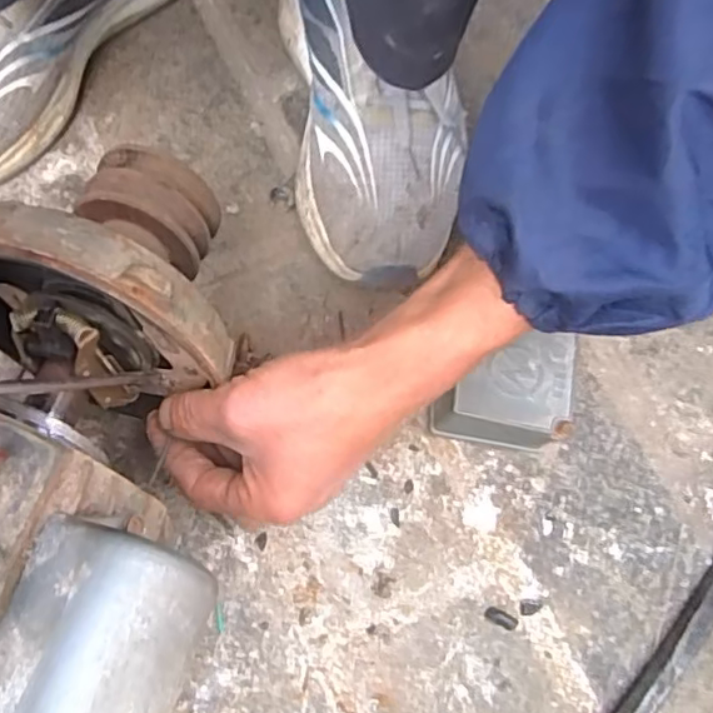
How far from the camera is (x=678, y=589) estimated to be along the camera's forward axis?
1.482 feet

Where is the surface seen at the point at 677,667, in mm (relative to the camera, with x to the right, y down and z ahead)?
(178, 179, 422)

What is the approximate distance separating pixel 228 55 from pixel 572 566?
1.397ft

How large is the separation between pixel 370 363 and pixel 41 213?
0.153 m

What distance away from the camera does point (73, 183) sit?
483mm

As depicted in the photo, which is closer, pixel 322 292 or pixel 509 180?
pixel 509 180

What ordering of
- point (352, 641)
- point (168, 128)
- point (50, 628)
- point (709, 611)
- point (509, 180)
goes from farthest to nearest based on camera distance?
point (168, 128) → point (709, 611) → point (352, 641) → point (509, 180) → point (50, 628)

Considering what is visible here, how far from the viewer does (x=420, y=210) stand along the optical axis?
46.1 centimetres

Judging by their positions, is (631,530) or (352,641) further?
(631,530)

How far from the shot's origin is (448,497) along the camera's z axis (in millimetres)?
445

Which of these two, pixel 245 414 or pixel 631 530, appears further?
pixel 631 530

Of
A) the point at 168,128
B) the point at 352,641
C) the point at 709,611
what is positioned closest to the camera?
the point at 352,641

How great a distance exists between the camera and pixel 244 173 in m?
0.513

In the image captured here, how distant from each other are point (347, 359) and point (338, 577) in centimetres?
16.7

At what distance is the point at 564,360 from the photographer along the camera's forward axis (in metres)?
0.458

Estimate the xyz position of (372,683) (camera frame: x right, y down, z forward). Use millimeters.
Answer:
(9, 186, 389)

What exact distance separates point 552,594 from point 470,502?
0.071 m

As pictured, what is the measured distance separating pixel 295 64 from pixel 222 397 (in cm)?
33.0

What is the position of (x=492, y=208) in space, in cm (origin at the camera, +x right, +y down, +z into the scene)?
(4.5, -5.1, 27.9)

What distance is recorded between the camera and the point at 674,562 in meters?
0.461

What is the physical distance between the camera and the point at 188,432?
13.20 inches

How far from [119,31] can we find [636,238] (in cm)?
42.2

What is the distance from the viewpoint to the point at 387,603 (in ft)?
1.348
